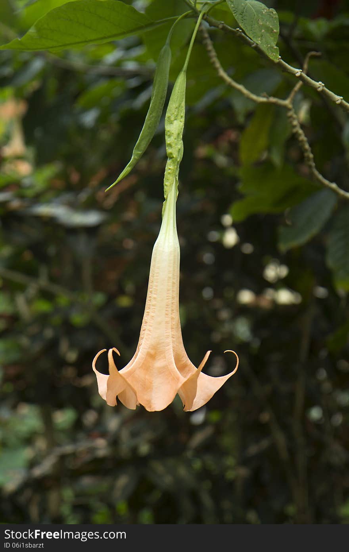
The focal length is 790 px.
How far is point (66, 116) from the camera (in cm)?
156.3
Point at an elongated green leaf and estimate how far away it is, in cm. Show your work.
Position in the image: (307, 219)
Edge pixels: (280, 248), (333, 192)
Span in the image = √((333 - 280)² + (248 - 192)²) = 77 px
True span ≈ 11.4 cm
Depth = focal length × true span / span in the image = 790 × 11.4 / 77 = 117.0 cm
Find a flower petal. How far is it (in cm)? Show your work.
Position in the image: (154, 377)
Edge pixels: (143, 342), (160, 410)
Span in the image = √((160 - 143)² + (410 - 342)²) = 70 px
True span ≈ 6.2 cm
Depth = focal length × true span / span in the image = 790 × 6.2 / 70 = 70.0 cm
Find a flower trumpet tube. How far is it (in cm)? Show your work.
Position in the image: (160, 340)
Edge pixels: (155, 410), (173, 185)
Span in the image = √((173 - 155)² + (410 - 185)²) = 226 px
True span ≈ 20.5 cm
Depth = focal length × true span / span in the image = 790 × 20.5 / 226 = 71.7 cm
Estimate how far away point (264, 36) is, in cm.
75.1
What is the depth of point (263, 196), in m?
1.176
